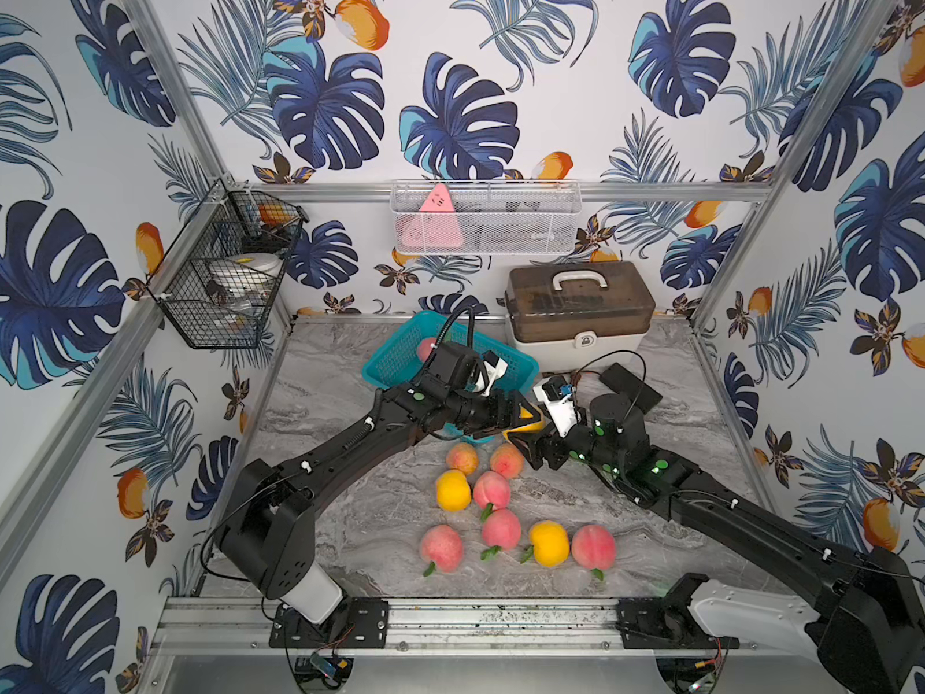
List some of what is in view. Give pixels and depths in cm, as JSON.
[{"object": "brown lidded storage box", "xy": [580, 316], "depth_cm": 96.3}, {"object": "pink peach", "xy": [501, 528], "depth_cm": 80.6}, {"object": "pink peach", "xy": [595, 549], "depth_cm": 78.0}, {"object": "pink triangle card", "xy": [431, 234], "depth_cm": 90.4}, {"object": "yellow peach", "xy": [454, 493], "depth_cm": 85.8}, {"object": "yellow peach front", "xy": [550, 541], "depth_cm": 80.2}]
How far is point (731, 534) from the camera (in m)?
0.503
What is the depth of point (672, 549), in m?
0.844
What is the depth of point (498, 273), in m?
1.161
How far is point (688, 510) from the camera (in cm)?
53.6
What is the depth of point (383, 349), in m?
1.036
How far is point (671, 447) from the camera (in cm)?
98.7
